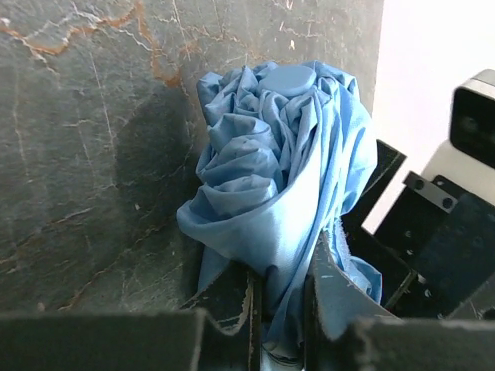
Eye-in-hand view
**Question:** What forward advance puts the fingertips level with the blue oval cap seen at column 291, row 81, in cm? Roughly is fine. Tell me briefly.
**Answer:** 2 centimetres forward.

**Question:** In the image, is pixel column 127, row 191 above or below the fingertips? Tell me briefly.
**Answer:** Pixel column 127, row 191 appears above the fingertips in the image.

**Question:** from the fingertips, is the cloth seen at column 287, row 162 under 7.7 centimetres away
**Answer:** Yes.

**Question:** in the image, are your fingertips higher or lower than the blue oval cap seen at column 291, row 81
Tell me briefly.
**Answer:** The fingertips are lower in the image.

